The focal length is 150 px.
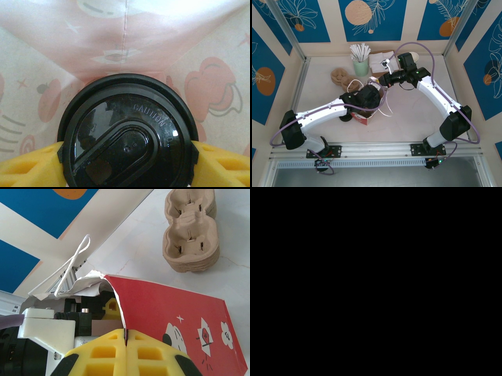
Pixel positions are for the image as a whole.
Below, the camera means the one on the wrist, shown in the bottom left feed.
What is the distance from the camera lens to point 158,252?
1.508 feet

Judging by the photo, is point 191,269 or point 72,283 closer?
point 191,269

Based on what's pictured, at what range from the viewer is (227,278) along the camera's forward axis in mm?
321

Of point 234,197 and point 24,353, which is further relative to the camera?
point 234,197

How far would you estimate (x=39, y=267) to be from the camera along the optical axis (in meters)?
0.701

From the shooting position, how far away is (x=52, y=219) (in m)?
0.595

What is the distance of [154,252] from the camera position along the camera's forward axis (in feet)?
1.540

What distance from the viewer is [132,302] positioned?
0.107 meters

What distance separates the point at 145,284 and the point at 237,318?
0.856 ft

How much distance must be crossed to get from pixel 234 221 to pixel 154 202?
11.62 inches

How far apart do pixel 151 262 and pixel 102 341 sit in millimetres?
408

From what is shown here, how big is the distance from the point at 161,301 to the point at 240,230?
0.344m

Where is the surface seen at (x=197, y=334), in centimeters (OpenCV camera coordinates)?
(7.2, 5.2, 15.0)

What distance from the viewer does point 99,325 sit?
4.09 inches

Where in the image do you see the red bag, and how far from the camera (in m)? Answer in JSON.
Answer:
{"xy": [175, 310], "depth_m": 0.139}

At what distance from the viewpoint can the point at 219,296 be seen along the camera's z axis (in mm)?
319

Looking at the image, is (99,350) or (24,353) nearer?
(99,350)

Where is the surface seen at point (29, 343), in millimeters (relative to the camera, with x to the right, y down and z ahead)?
(-86, 55, 137)
